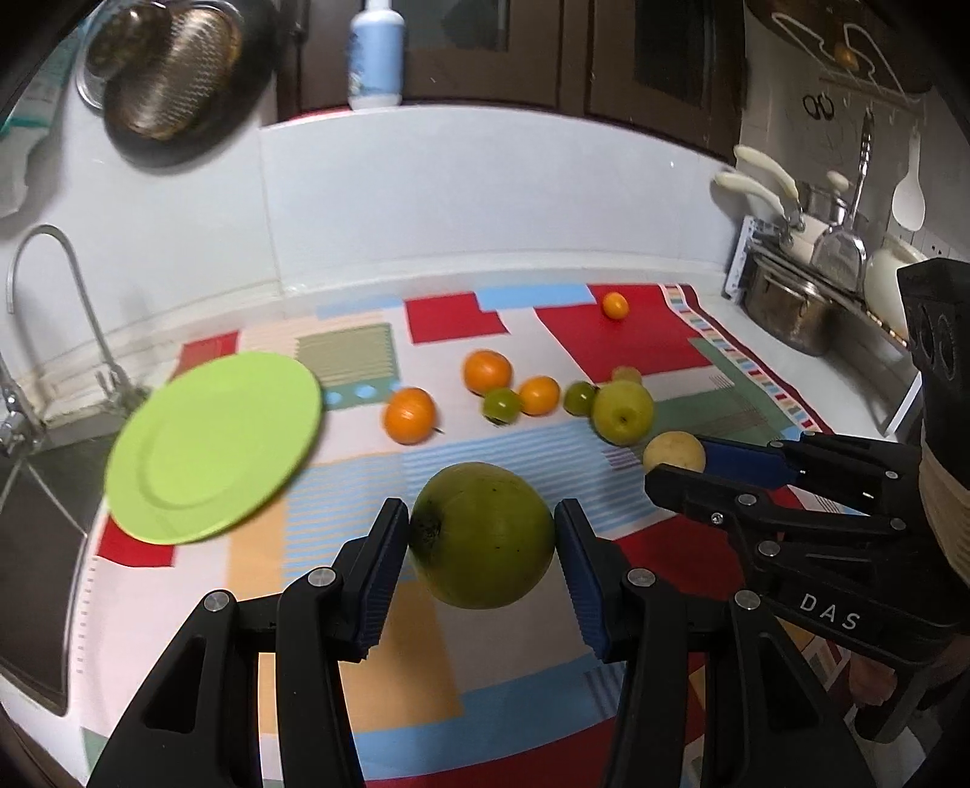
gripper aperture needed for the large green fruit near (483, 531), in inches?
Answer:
approx. 1.8 inches
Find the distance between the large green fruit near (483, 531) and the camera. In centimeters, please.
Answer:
approx. 9.8 centimeters
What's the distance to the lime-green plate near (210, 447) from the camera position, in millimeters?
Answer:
approx. 246 millimeters
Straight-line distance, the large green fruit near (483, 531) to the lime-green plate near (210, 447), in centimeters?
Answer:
approx. 26.7 centimeters
